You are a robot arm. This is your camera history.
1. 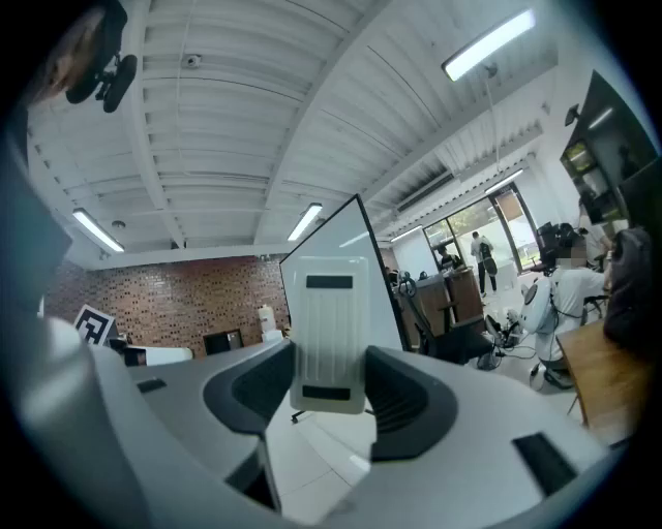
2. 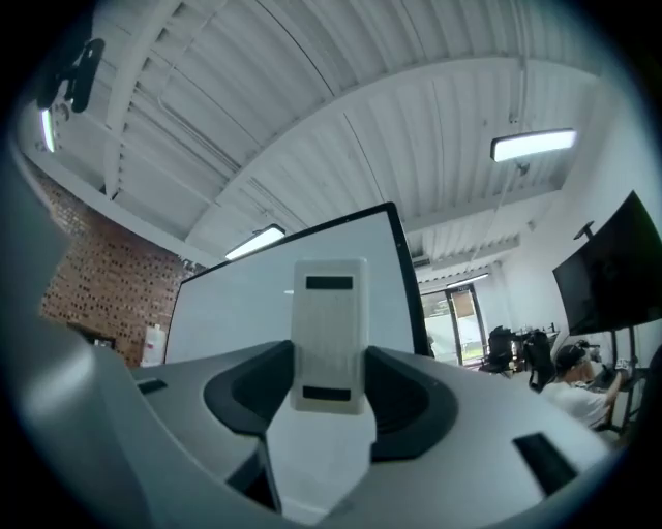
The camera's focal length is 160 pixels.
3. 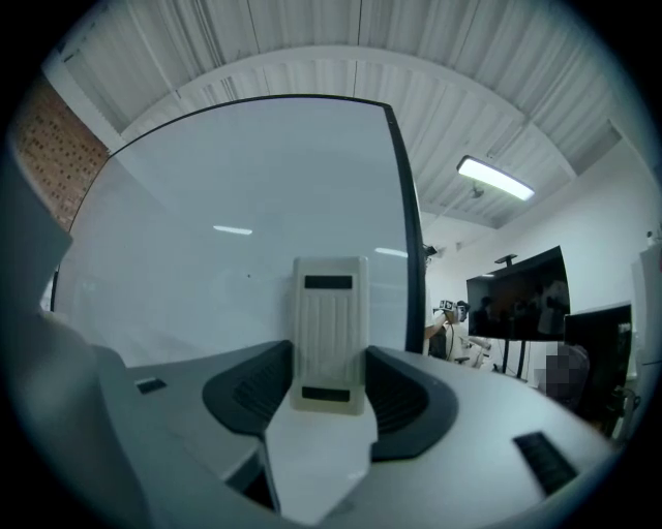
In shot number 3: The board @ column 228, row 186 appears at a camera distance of 0.16 m.
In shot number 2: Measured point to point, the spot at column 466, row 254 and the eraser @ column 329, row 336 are 4.27 m apart.
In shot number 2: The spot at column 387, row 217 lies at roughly 0.29 m from the camera.
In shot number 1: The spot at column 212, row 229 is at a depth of 2.59 m.
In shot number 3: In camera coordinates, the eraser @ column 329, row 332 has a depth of 0.10 m.
